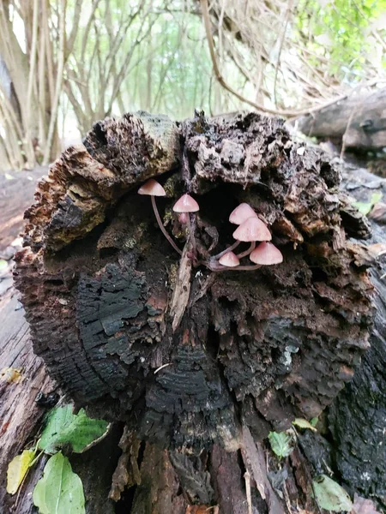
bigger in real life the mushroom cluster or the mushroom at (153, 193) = The mushroom cluster
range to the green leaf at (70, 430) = 36.7 cm
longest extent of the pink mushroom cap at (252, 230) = 2.3 cm
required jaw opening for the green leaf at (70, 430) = 3.7 cm
